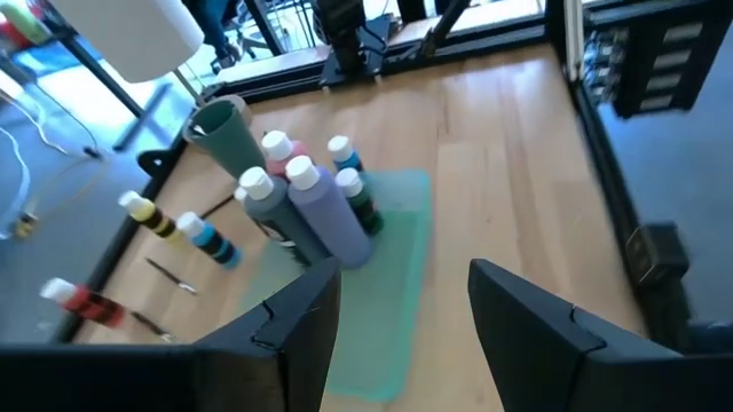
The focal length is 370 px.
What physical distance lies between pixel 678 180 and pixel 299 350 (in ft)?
5.552

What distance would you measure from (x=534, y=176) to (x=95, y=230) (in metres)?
2.510

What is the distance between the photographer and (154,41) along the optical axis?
56.0 cm

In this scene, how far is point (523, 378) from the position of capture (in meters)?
0.075

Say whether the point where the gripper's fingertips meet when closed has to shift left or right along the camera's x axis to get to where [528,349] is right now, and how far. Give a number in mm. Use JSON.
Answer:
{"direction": "right", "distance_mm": 21}

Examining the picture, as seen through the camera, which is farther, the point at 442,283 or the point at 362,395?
the point at 442,283

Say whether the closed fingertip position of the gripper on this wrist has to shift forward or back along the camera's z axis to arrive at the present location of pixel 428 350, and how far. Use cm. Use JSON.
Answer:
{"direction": "forward", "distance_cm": 26.9}

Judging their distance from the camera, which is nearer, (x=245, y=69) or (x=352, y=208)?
(x=352, y=208)

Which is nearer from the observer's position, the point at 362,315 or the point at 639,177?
the point at 362,315

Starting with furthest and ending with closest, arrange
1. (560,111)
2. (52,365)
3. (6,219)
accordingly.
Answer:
(6,219)
(560,111)
(52,365)

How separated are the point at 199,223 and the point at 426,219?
290 millimetres

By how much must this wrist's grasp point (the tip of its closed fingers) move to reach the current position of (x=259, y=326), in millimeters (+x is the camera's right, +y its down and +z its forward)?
(-30, 2, -45)

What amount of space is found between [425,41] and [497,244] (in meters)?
0.397

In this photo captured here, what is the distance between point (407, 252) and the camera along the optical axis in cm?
45.7

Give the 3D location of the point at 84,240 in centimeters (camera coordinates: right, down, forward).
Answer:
(-167.1, 18.2, 214.4)

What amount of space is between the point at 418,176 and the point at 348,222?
15.7 cm

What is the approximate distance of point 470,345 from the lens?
0.369 meters

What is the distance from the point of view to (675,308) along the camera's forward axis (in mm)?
326

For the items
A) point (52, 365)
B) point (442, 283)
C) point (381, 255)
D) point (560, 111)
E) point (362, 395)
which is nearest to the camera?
point (52, 365)

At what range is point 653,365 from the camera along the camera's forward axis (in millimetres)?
45

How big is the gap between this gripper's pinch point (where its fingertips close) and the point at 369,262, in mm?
358

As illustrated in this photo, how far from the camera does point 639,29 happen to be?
57.0 centimetres

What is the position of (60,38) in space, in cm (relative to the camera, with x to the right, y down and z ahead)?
(-172.2, -95.4, 203.9)

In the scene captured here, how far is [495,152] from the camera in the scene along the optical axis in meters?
0.509

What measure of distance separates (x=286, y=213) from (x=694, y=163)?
160.5cm

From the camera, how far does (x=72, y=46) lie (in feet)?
7.827

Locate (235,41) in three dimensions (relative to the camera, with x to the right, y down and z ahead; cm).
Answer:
(-98.7, -123.5, 270.2)
